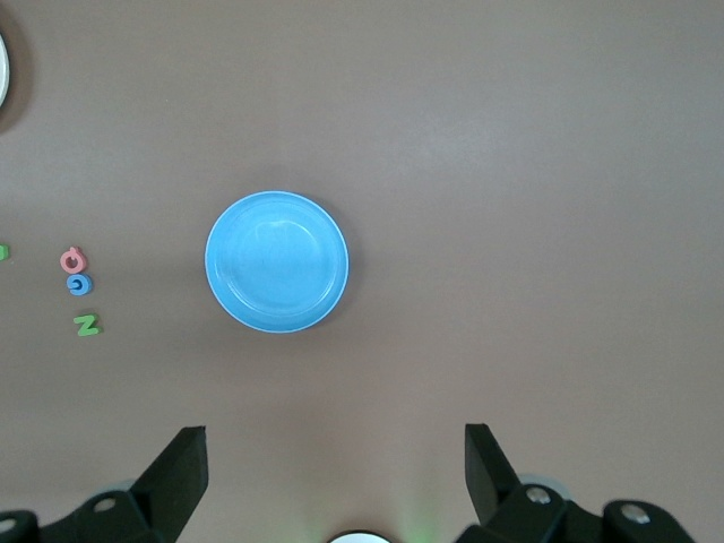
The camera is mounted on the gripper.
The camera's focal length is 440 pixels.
> How far does point (100, 163) lie from the point of view of this shot? Answer in a sentence.
The depth of point (100, 163) is 60.7 centimetres.
> i need the depth for point (180, 467)
Answer in a sentence.
Looking through the camera, point (180, 467) is about 12.7 centimetres away.
> Is it more than 92 centimetres from the camera to point (569, 466)? (yes/no)
No
> Give an estimate of the distance between point (180, 467) and point (37, 51). Answer in a sentence.
A string stretched from point (180, 467) to point (37, 51) would measure 69.3 centimetres.
> Depth to point (118, 384), please. Answer in a sentence.
Point (118, 384) has a depth from the camera of 66.6 centimetres.
